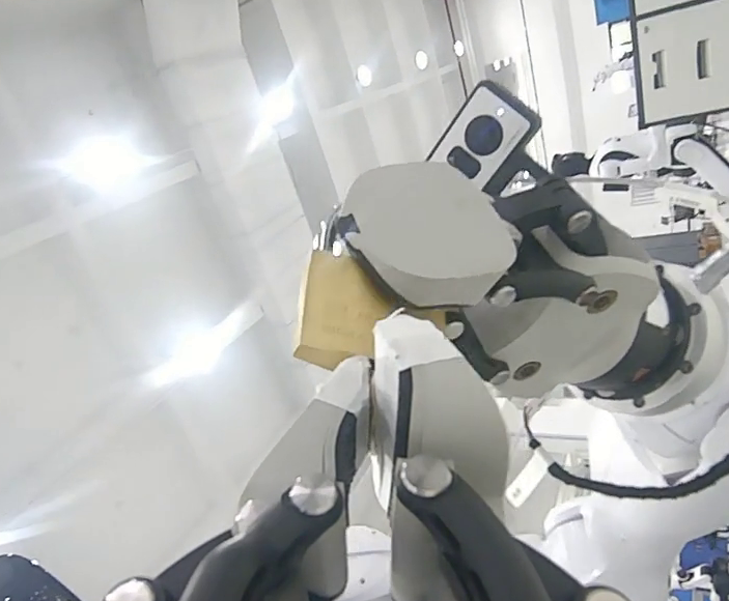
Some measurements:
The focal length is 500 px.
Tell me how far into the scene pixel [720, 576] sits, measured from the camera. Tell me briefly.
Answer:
It's about 308.0 cm away.
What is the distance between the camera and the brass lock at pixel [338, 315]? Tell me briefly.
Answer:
About 15.1 cm.
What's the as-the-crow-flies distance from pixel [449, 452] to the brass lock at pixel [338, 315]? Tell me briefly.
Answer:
Looks like 5.9 cm.
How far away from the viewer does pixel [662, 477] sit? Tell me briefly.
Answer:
Roughly 34.5 cm.
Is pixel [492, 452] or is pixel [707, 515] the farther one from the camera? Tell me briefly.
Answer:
Pixel [707, 515] lies farther out.
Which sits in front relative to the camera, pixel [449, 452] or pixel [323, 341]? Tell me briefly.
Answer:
Pixel [449, 452] is closer to the camera.
